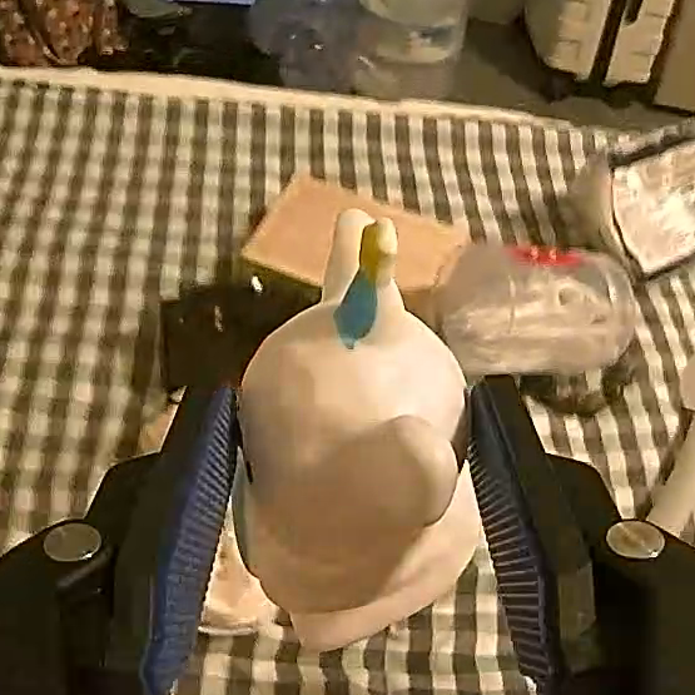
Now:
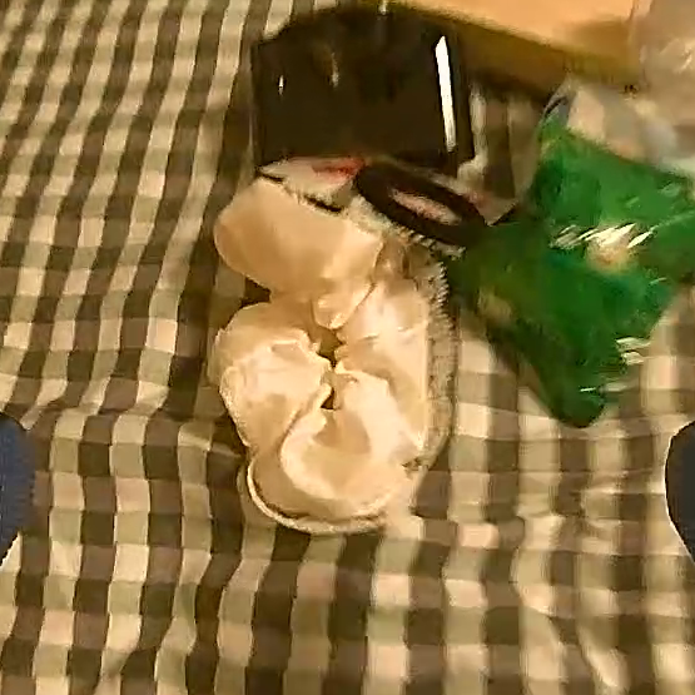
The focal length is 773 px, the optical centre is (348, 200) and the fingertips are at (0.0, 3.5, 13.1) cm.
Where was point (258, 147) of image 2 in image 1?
[163, 369]
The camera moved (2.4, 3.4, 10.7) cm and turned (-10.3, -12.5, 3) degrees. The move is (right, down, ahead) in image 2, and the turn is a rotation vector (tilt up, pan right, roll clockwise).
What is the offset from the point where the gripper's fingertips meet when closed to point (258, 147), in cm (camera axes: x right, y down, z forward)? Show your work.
In image 1: (163, 369)
Lens distortion: too large to triangulate
Depth ≈ 24.2 cm
Right of the camera = (x - centre x) · depth / focal length = (258 - 348) · 24.2 / 773 = -2.8 cm
Down from the camera = (y - centre y) · depth / focal length = (147 - 200) · 24.2 / 773 = -1.7 cm
Offset = (right, down, depth) - fingertips = (-2.8, -1.7, 24.2) - (0.0, 3.5, 13.1) = (-2.8, -5.2, 11.1) cm
If I closed now, would that point be between the fingertips? no
